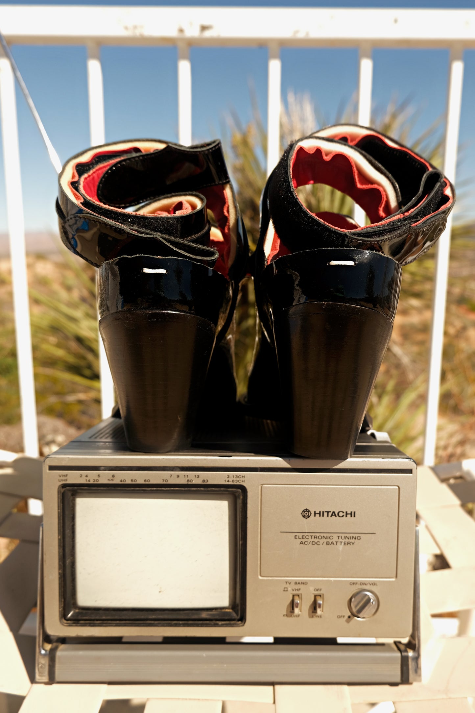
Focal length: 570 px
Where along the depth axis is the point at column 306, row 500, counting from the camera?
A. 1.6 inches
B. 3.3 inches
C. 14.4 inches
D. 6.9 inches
C.
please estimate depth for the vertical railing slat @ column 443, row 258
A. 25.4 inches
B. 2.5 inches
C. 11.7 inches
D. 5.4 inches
A.
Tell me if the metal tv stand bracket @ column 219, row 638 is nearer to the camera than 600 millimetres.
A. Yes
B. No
A.
